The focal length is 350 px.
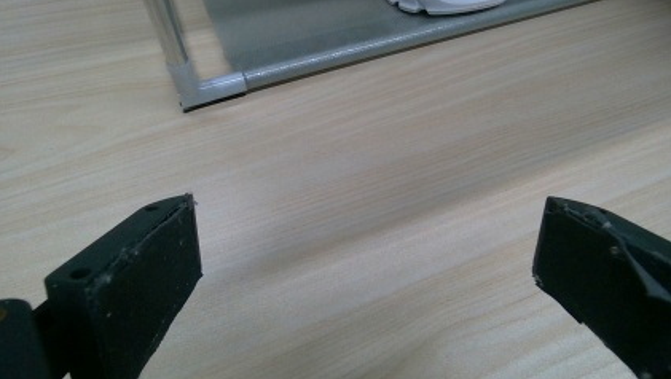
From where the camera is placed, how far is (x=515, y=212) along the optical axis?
0.162 meters

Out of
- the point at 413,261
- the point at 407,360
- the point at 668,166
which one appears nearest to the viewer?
the point at 407,360

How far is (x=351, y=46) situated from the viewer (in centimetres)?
20.8

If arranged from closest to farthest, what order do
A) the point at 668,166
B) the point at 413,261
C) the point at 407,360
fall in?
the point at 407,360 < the point at 413,261 < the point at 668,166

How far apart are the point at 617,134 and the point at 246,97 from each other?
0.208m

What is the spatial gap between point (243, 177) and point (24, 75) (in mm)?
152

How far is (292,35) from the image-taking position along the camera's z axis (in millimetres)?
220

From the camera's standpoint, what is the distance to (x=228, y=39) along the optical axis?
0.716 feet

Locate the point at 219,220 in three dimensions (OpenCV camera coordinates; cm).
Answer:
(-5.2, 1.4, 15.5)

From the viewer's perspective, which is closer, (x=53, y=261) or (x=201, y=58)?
(x=53, y=261)

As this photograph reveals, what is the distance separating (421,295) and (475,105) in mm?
117

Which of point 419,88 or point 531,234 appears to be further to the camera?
point 419,88

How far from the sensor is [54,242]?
0.482ft

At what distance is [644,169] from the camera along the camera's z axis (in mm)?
177

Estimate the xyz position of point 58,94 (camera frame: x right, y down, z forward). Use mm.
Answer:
(-156, -53, 193)

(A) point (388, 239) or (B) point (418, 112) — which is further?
(B) point (418, 112)

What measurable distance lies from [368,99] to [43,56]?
19.9 cm

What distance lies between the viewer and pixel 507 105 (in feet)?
0.653

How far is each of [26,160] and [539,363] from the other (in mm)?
245

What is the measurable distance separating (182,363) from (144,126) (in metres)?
0.122

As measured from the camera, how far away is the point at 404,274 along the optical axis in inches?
5.69

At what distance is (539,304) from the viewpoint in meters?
0.140

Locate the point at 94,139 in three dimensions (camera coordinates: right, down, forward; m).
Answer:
(-0.124, -0.026, 0.177)
